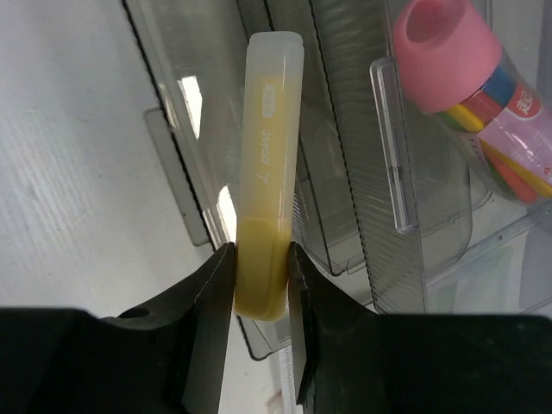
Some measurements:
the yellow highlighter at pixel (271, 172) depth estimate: 13 centimeters
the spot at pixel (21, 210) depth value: 23 centimeters
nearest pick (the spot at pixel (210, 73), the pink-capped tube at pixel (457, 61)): the pink-capped tube at pixel (457, 61)
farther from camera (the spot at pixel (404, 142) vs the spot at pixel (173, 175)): the spot at pixel (173, 175)
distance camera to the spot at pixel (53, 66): 21 centimeters
